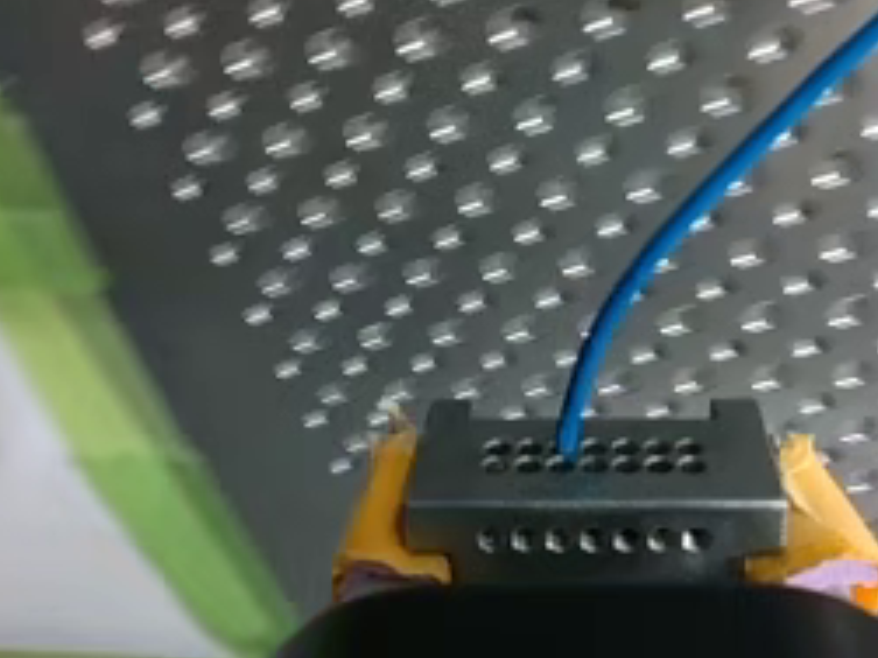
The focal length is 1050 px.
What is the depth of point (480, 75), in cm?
22.1
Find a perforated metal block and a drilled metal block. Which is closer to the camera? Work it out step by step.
Perforated metal block: pixel (383, 89), depth ≈ 22.6 cm
Drilled metal block: pixel (648, 512), depth ≈ 11.1 cm
Depths: 11.1 < 22.6
Closer to the camera: drilled metal block
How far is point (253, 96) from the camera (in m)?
0.233
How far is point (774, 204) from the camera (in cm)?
23.1
